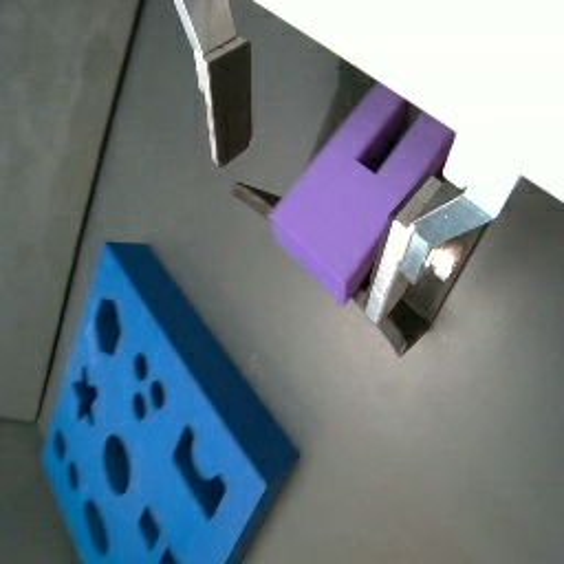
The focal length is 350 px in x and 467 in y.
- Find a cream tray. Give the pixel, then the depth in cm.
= not visible
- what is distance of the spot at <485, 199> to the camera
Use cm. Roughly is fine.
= 9
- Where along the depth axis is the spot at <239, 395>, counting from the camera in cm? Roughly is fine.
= 28
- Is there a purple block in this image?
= yes
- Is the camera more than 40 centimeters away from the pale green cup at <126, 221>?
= not in frame
